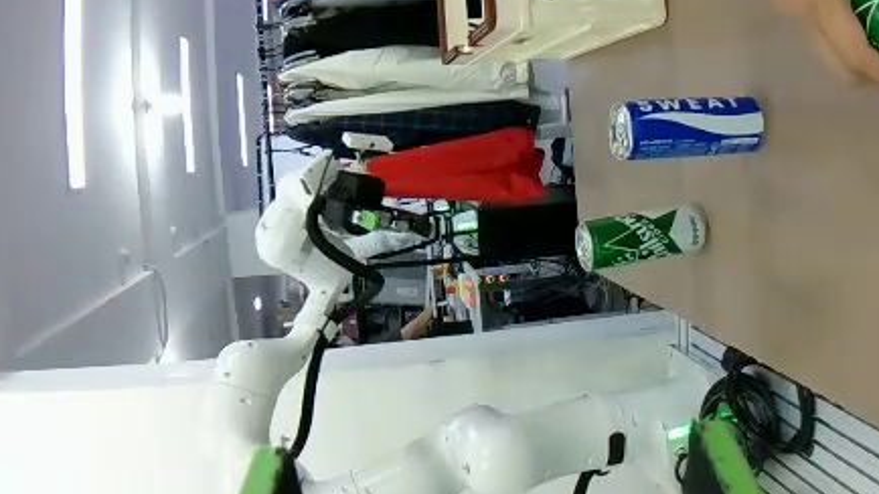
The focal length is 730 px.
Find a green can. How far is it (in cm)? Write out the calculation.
Position in the image: (606, 241)
Edges: (575, 247), (705, 226)
Span in pixels = √((705 − 575)² + (247 − 226)²) = 132 px
True span ≈ 14.0 cm
Distance from the camera = focal length × true span ÷ span in pixels = 730 × 14.0 ÷ 132 = 77.4 cm
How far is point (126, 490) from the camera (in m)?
1.857
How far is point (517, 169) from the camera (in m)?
2.120
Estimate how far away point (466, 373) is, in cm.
205.6
